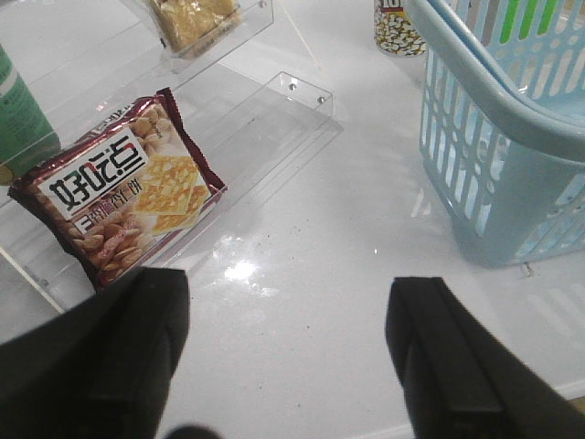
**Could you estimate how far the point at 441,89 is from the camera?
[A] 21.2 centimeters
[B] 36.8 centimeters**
B

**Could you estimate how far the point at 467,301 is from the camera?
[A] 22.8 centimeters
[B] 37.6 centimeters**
B

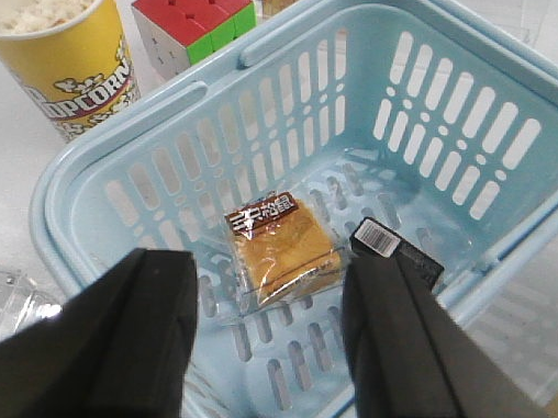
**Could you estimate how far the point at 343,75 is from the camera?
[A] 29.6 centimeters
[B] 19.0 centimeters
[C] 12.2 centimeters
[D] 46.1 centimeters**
D

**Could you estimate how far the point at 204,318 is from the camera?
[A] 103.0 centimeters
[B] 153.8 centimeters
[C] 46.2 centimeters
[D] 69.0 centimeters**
C

